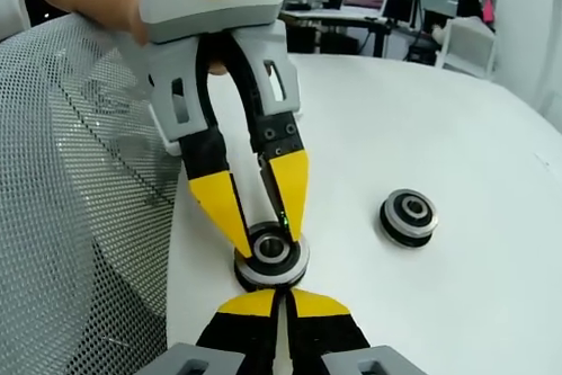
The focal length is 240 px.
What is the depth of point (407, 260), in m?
0.136
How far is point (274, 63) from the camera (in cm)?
11.8
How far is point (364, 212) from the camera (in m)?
0.169
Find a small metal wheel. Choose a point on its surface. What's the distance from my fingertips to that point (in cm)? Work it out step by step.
Where the fingertips would meet: at (290, 280), depth ≈ 12.5 cm
Small metal wheel: at (276, 265), depth ≈ 11.7 cm
Ahead = object depth - fingertip depth = 11.7 - 12.5 = -0.8 cm
Right of the fingertips ≈ -0.8 cm
Down from the fingertips ≈ -1.3 cm
Total distance = sqrt(ahead^2 + right^2 + down^2) = sqrt((-0.8)^2 + (-0.8)^2 + (-1.3)^2) = 1.7 cm
